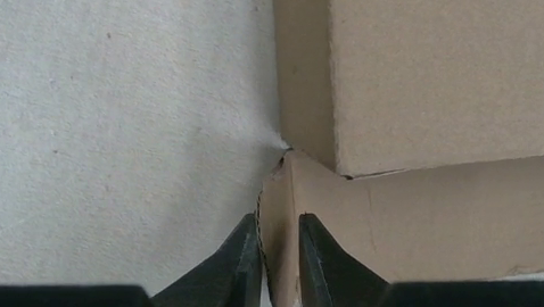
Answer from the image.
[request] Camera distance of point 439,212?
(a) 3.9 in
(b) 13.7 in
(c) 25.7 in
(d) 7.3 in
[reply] d
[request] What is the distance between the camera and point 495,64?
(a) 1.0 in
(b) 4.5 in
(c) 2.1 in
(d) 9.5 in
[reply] b
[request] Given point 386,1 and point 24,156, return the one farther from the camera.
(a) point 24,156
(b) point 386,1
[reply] a
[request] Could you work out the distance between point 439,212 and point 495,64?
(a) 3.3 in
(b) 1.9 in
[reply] a
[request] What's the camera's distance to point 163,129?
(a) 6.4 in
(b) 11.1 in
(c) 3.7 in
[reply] a
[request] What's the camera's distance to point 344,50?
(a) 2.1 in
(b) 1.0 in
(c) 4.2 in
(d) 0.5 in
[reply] c
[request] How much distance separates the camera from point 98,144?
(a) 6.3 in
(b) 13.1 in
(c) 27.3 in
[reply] a
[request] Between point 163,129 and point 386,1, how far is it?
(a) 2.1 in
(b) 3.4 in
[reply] b
